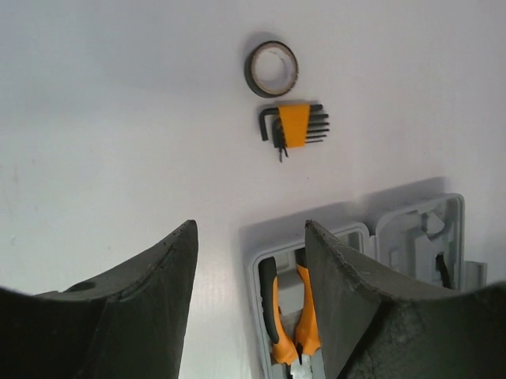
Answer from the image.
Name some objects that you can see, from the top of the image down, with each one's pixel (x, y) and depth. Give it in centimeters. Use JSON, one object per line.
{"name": "black tape roll", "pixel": [281, 86], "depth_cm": 24.9}
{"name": "gray plastic toolbox", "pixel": [421, 240], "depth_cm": 32.1}
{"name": "orange black pliers", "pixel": [297, 354], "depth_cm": 28.8}

